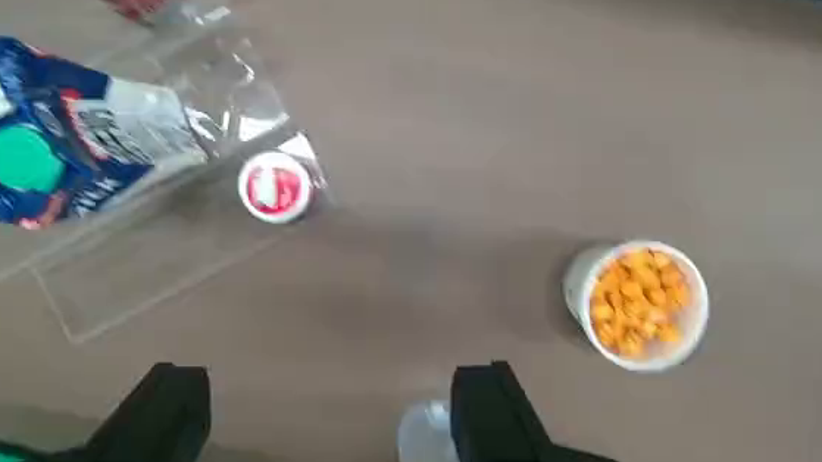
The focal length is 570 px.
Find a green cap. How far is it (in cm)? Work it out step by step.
Pixel: (21, 162)
Opposite edges: (1, 183), (45, 139)
Size in pixels = sqrt((45 - 1)^2 + (183 - 139)^2) = 62 px
Real size ≈ 3.1 cm
Distance = focal length * real size / size in pixels = 570 * 3.1 / 62 = 28.5 cm
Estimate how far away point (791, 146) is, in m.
0.58
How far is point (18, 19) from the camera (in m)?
0.55
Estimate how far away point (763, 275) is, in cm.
58.8
